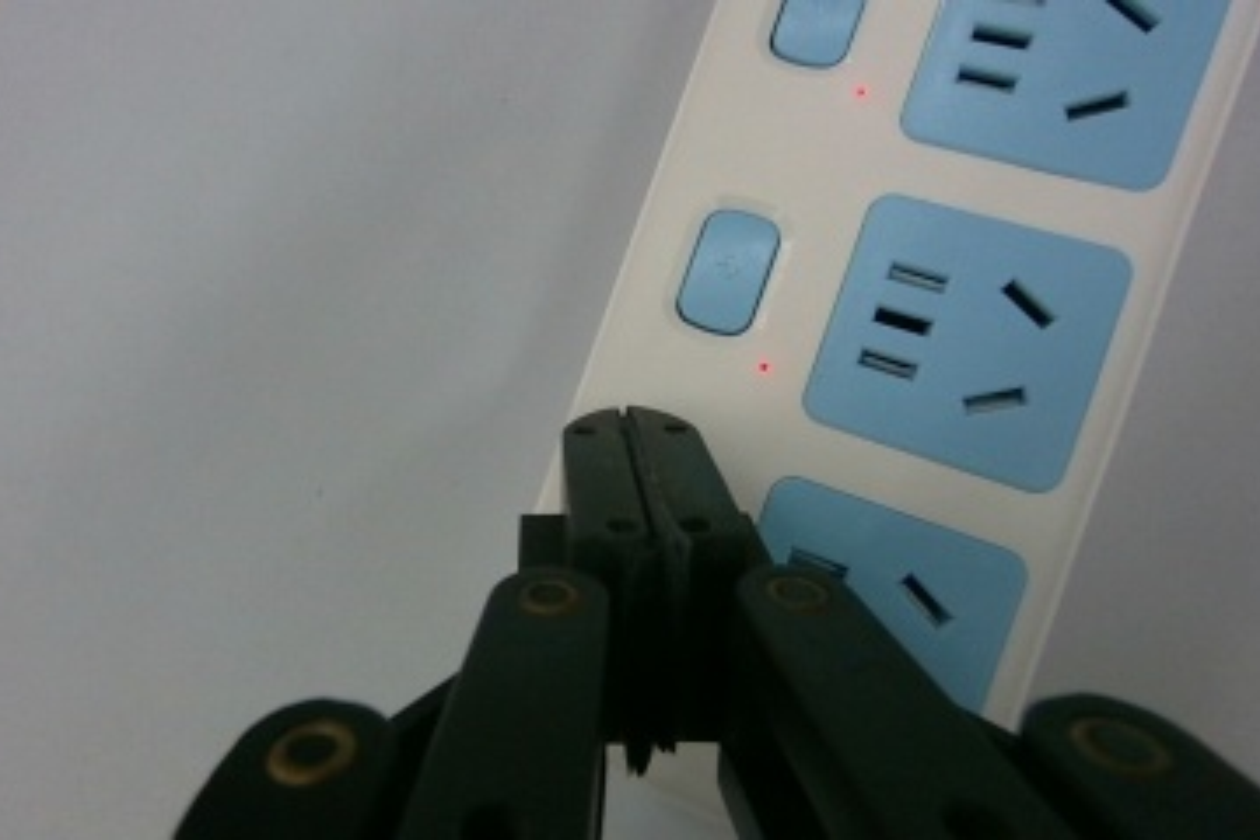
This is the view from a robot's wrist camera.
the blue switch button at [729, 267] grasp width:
12mm
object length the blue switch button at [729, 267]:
19mm
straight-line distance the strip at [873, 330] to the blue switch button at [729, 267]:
22mm
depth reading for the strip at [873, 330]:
106mm
